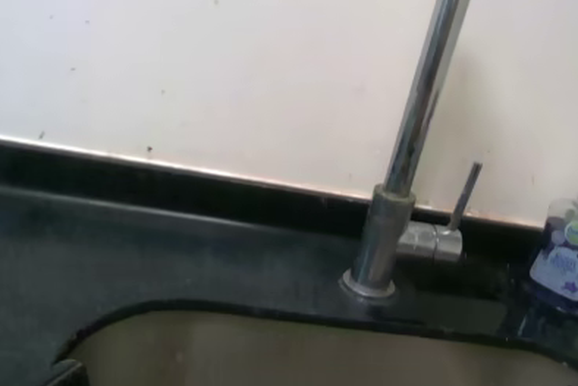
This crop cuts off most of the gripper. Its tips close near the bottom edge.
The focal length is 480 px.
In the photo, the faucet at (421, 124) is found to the right of the gripper.
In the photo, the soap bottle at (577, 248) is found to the right of the gripper.
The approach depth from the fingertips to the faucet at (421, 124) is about 28.8 centimetres.
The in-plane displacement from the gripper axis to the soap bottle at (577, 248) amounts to 22.5 centimetres to the right and 14.7 centimetres down.
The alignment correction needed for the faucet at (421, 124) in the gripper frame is 6.9 centimetres to the right and 2.8 centimetres down.
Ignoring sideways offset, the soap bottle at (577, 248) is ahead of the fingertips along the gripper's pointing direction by 30.6 centimetres.
